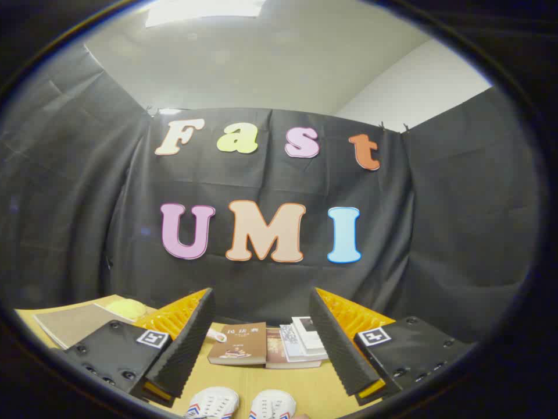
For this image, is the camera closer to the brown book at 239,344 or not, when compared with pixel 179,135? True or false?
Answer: true
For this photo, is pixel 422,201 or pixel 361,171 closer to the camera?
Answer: pixel 422,201
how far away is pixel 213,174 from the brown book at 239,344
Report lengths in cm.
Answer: 93.3
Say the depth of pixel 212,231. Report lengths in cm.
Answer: 91.4
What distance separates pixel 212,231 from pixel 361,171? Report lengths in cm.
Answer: 90.7
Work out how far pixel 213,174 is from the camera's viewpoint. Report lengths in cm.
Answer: 99.8
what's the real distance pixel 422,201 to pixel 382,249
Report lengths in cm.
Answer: 39.5
